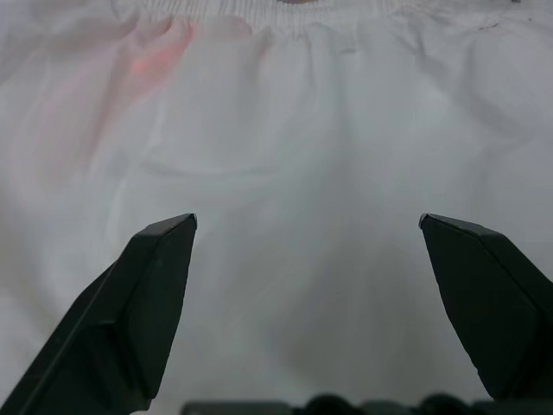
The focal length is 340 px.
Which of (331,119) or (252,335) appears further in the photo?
(331,119)

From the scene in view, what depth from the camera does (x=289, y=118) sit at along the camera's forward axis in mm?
158

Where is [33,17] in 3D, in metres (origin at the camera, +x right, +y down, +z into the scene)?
(-0.152, -0.118, 0.206)

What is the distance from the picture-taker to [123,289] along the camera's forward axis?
0.063m

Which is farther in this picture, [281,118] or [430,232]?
[281,118]

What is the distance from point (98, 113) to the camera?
16.4 centimetres

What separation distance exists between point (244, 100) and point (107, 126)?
0.066 metres

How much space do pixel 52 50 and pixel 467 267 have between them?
0.232 meters

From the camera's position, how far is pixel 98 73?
0.179 meters

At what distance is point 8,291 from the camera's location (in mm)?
122

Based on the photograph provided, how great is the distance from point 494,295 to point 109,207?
13.6 cm

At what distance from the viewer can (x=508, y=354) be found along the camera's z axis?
0.066 m

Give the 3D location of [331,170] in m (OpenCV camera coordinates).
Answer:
(0.023, -0.016, 0.145)

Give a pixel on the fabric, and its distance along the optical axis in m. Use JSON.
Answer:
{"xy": [302, 173], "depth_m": 0.145}

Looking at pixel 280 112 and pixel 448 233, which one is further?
pixel 280 112

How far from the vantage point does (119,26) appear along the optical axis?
0.651ft

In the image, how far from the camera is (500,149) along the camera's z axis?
0.141m

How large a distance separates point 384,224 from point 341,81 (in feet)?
0.260
